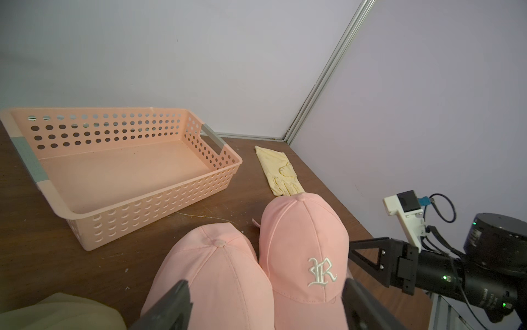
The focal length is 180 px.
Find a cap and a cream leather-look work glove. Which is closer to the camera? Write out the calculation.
Cap: pixel (211, 258), depth ≈ 20.3 cm
Cream leather-look work glove: pixel (279, 171), depth ≈ 60.7 cm
Compare the depths: 20.3 < 60.7
Closer to the camera: cap
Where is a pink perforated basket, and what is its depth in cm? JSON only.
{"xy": [119, 166], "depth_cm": 35.7}
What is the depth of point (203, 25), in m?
0.416
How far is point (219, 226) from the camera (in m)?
0.261
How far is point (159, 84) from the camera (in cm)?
44.7
